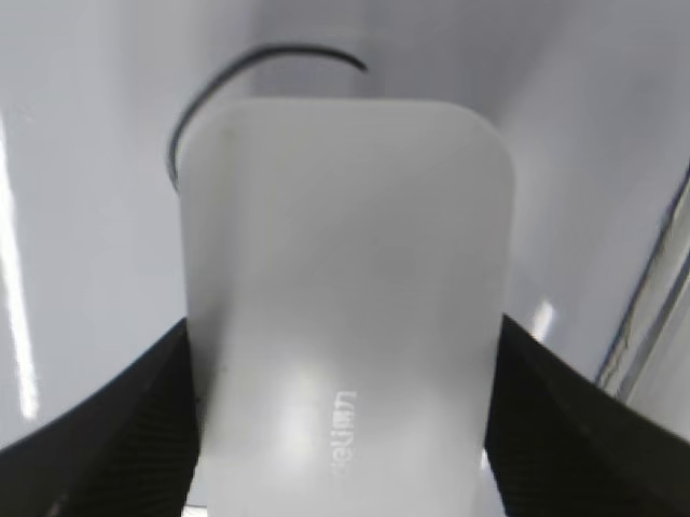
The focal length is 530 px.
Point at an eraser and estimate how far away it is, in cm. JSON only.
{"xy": [345, 303], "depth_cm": 9.8}
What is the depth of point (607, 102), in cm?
16.5
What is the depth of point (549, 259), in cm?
19.0
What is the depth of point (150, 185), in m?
0.179
